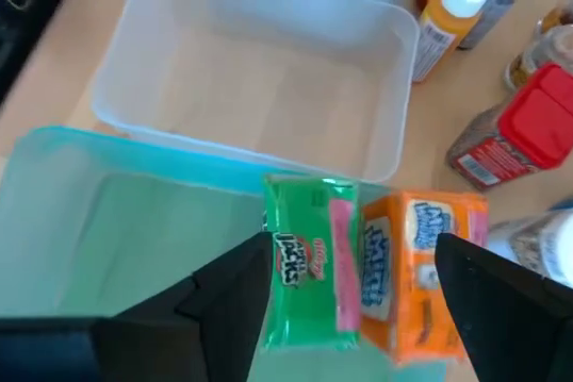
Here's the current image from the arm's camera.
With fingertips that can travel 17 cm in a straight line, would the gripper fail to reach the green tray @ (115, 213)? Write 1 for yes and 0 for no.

1

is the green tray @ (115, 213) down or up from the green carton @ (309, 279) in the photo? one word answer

Up

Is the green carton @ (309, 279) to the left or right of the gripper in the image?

Left

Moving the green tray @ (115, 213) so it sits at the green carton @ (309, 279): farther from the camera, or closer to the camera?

Closer

